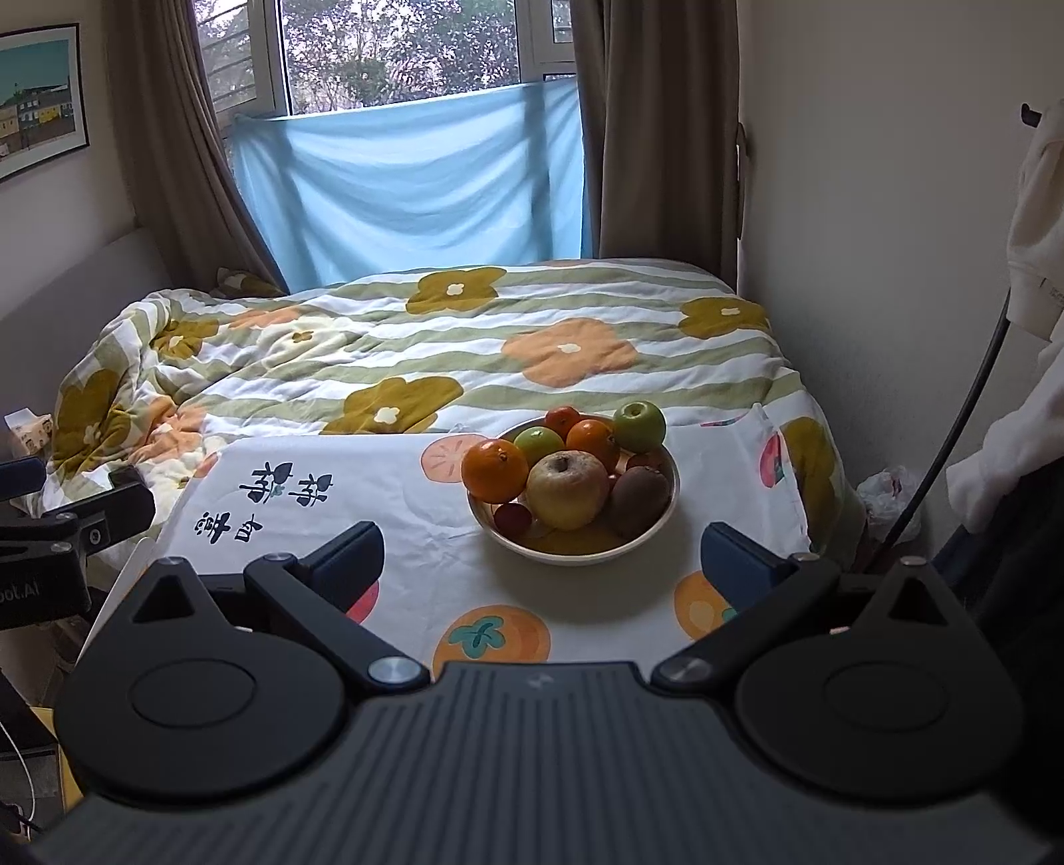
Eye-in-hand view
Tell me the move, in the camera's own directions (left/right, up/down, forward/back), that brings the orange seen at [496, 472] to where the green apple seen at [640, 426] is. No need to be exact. Right 5 inches / up 2 inches / forward 1 inch
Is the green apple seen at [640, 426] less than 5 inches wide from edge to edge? Yes
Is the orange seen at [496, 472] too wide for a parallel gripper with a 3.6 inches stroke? No
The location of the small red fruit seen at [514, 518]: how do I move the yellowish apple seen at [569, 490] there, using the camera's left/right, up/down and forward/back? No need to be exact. Left 2 inches / down 1 inch / forward 1 inch
